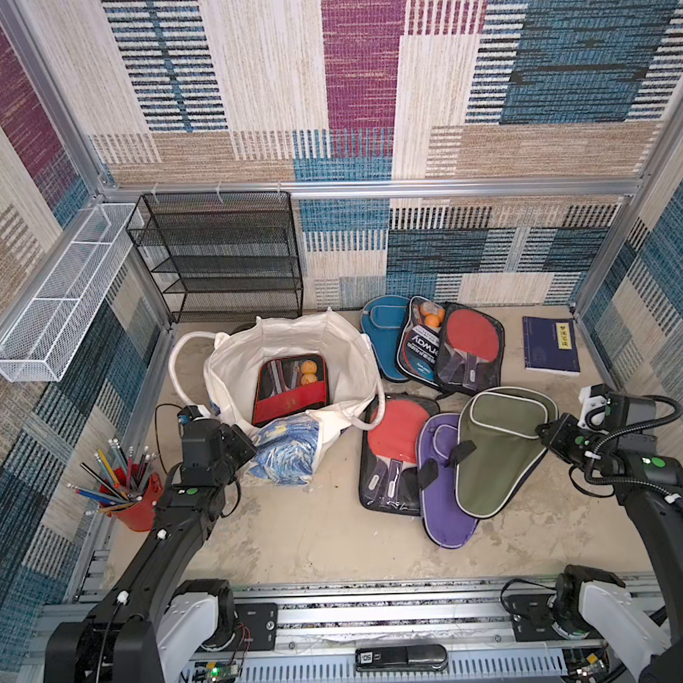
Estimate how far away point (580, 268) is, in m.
1.168
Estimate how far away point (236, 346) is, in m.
0.859
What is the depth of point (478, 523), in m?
0.853
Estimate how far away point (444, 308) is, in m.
1.162
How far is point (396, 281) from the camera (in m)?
1.200
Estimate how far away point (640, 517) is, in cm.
53.2
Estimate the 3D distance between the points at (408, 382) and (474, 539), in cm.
38.2
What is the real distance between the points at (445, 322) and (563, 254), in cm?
35.8
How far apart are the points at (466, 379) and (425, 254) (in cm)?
34.9
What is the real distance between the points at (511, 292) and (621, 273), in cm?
27.1
